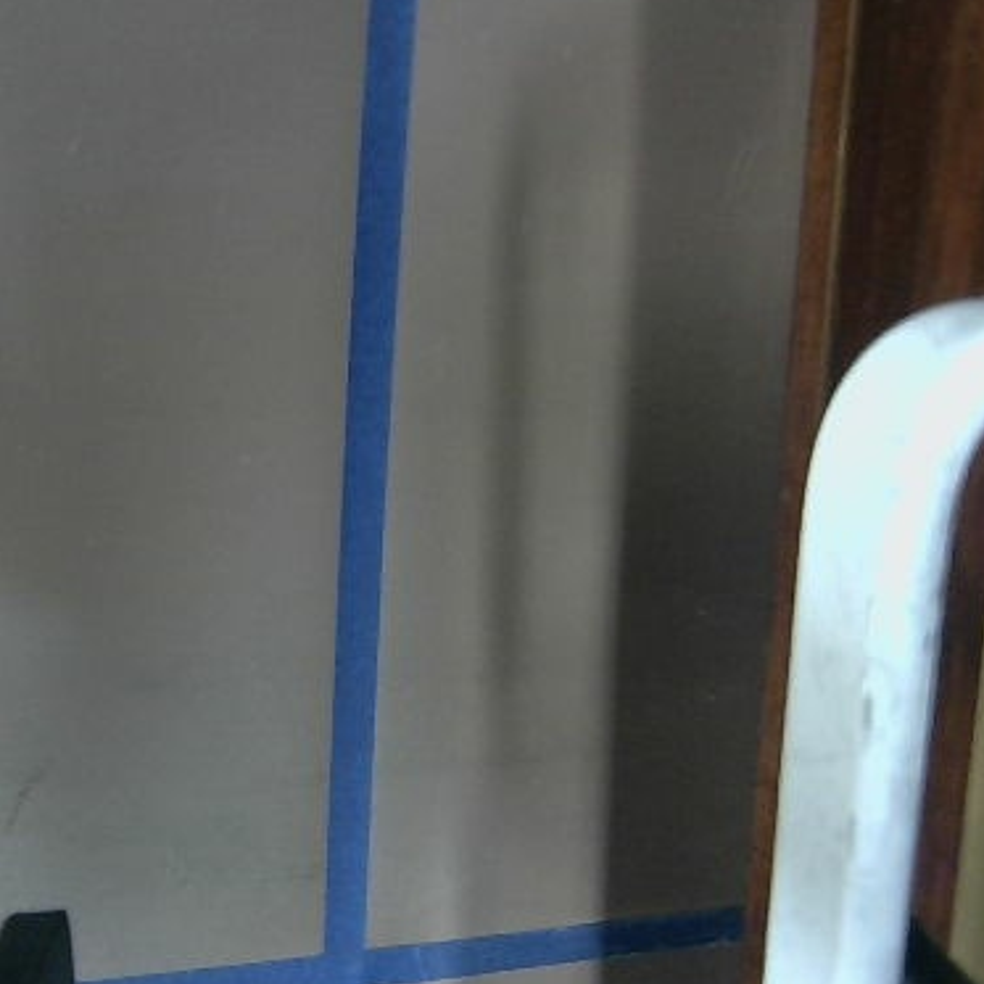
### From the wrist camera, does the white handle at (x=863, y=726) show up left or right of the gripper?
Right, as far as I can tell.

